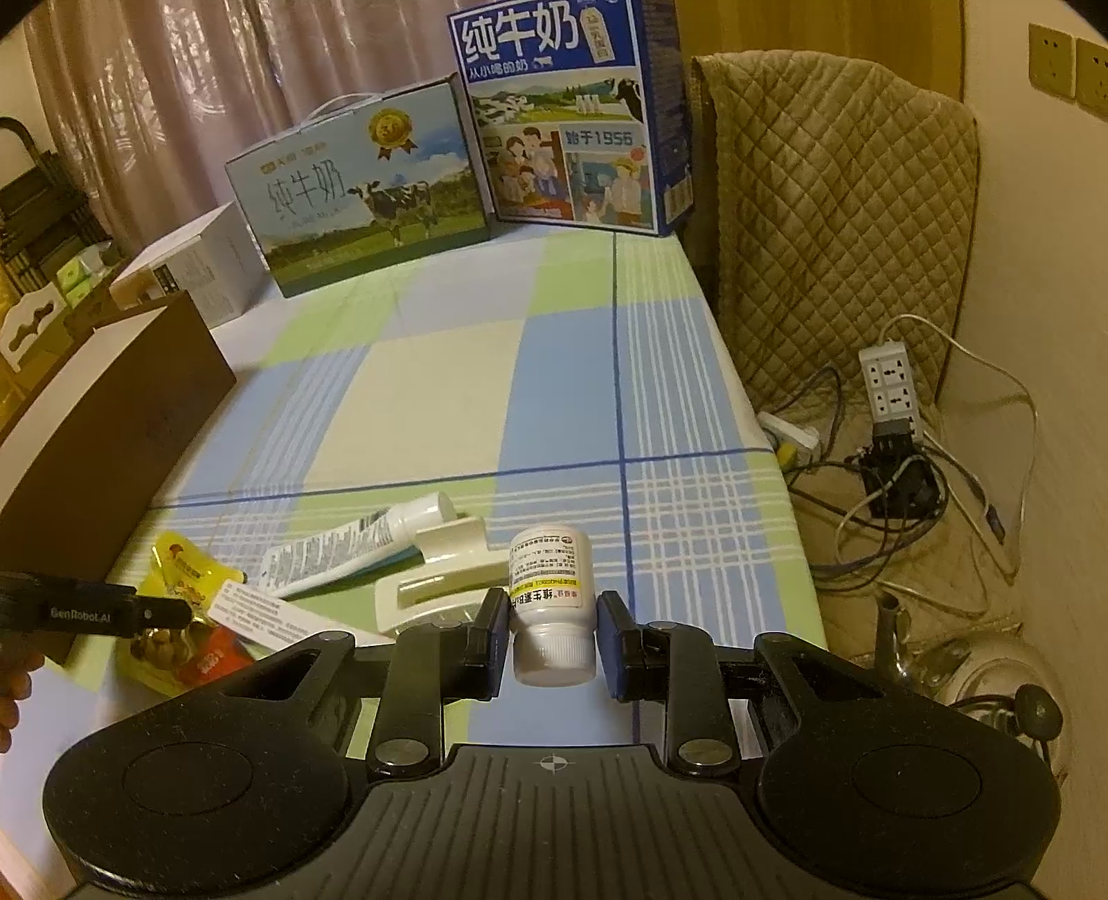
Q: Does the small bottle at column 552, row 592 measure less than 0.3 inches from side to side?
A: no
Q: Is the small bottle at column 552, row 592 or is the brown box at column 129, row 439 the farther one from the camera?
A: the brown box
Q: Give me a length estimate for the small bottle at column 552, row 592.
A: 1.7 inches
